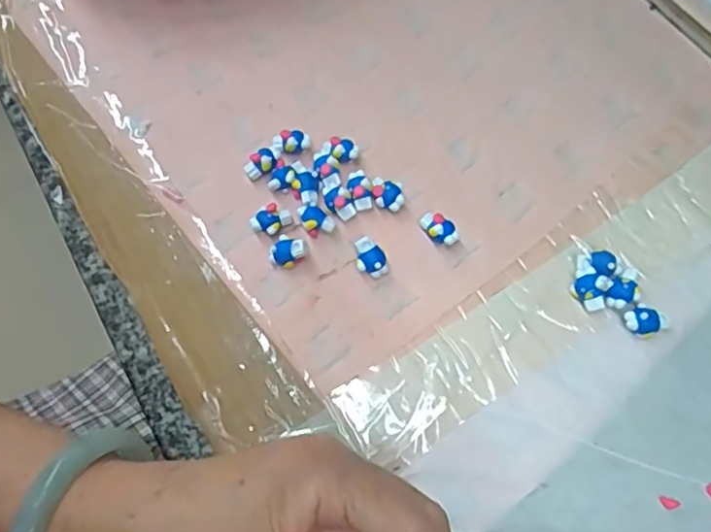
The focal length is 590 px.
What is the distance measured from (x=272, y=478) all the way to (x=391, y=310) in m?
0.130

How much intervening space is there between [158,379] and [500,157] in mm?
226

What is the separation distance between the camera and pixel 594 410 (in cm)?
28.7

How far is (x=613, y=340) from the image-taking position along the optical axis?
29.9 cm

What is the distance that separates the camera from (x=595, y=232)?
0.320m

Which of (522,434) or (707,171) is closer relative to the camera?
(522,434)

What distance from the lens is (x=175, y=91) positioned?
0.359 metres

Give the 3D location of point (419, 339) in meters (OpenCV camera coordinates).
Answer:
(0.033, 0.038, 0.301)

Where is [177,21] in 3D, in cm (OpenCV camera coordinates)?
(-11.6, -15.9, 38.1)

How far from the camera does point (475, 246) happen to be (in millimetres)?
320

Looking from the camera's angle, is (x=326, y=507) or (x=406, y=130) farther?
(x=406, y=130)

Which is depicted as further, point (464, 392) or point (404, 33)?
point (404, 33)

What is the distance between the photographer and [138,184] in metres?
0.337

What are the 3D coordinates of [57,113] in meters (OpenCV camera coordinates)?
(-0.183, -0.094, 0.360)

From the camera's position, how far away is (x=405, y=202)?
0.324m

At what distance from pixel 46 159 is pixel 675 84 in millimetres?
385

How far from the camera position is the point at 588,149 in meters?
0.341

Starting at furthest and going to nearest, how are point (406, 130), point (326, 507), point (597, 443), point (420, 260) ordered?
1. point (406, 130)
2. point (420, 260)
3. point (597, 443)
4. point (326, 507)

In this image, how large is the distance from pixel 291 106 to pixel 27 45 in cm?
17.8

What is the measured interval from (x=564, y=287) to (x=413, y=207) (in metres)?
0.092

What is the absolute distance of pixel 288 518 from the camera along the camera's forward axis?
0.190m

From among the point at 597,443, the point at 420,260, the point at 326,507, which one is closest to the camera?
the point at 326,507

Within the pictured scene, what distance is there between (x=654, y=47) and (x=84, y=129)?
1.163ft
